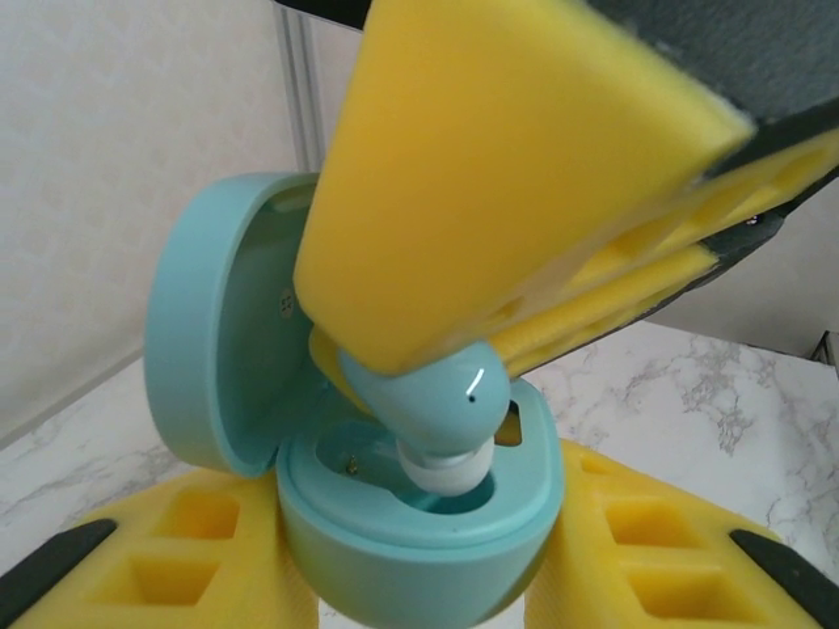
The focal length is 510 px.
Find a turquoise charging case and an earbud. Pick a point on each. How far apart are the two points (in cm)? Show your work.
Turquoise charging case: at (397, 556), depth ≈ 5.3 cm
Earbud: at (443, 409), depth ≈ 5.2 cm
Difference across the image ≈ 1.6 cm
Depth difference = 5.3 - 5.2 = 0.1 cm
Total distance = √(difference across the image² + depth difference²) = √(1.6² + 0.1²) = 1.6 cm
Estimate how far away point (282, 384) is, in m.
0.085
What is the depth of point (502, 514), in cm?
5.7
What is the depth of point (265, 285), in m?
0.076
